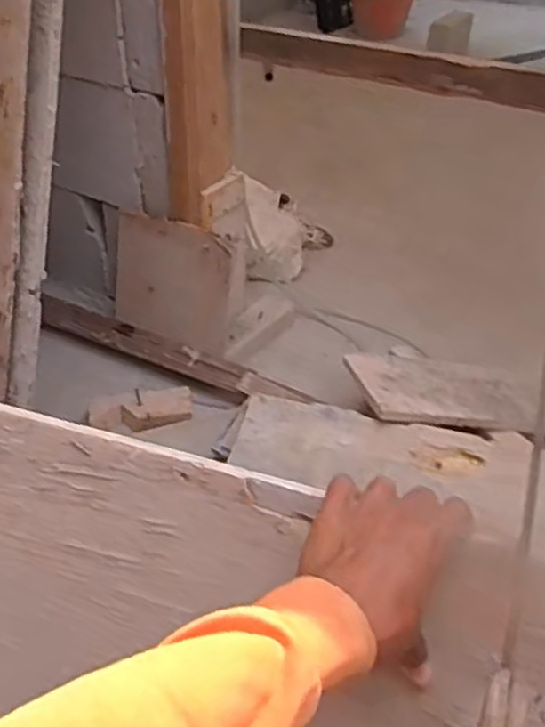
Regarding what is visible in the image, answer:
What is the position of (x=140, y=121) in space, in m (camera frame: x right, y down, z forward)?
(-0.191, -0.353, 0.987)

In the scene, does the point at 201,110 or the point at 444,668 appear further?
the point at 201,110

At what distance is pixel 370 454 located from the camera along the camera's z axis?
0.90 meters

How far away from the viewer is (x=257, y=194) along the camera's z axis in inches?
54.90

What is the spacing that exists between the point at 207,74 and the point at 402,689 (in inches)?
28.88

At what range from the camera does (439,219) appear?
5.184 ft

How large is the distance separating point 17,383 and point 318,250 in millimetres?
774

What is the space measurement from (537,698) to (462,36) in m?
2.35

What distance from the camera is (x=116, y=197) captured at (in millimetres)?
1065

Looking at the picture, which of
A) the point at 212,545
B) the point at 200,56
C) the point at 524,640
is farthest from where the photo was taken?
the point at 200,56

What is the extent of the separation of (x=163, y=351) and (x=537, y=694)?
73.5 centimetres

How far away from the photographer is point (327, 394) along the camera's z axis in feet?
3.47

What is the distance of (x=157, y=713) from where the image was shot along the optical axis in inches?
13.37

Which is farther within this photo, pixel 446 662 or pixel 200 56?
pixel 200 56

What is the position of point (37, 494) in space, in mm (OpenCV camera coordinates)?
(-198, 108, 593)

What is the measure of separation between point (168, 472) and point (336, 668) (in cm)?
20.2

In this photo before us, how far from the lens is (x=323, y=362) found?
3.778 ft

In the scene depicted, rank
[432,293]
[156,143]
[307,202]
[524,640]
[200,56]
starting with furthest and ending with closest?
[307,202]
[432,293]
[156,143]
[200,56]
[524,640]

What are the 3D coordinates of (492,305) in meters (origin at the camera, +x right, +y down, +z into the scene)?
(0.368, -0.105, 1.264)

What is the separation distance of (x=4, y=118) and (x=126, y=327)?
0.48m

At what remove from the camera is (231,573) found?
0.55 m

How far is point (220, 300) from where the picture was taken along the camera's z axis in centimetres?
105.3

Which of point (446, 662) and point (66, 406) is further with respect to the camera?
point (66, 406)
